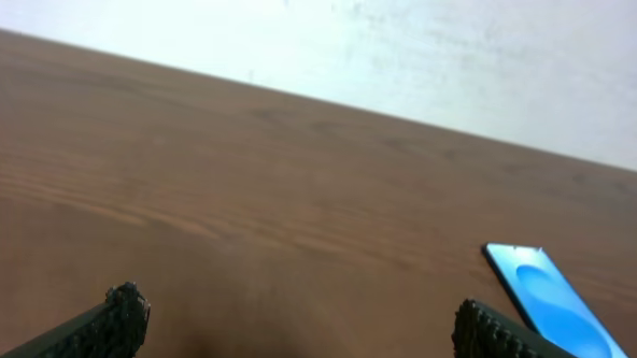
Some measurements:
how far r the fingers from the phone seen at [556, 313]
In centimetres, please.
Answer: 32.5 centimetres
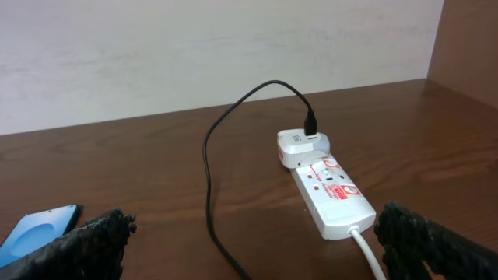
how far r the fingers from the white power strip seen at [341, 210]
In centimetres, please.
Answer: 21.6 centimetres
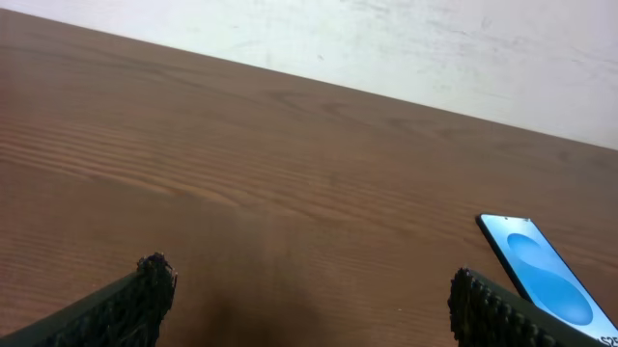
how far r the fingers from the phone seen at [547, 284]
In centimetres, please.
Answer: 31.8 centimetres
